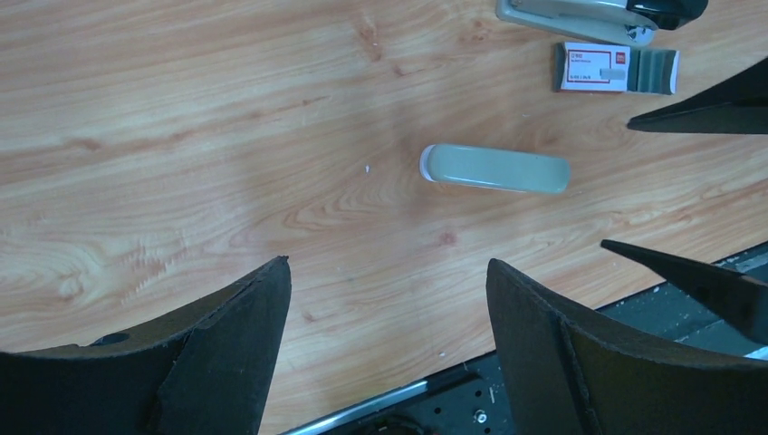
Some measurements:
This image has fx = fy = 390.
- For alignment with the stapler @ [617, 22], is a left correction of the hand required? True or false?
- False.
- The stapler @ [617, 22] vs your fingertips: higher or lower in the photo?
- Higher.
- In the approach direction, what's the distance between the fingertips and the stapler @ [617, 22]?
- 0.249 meters.
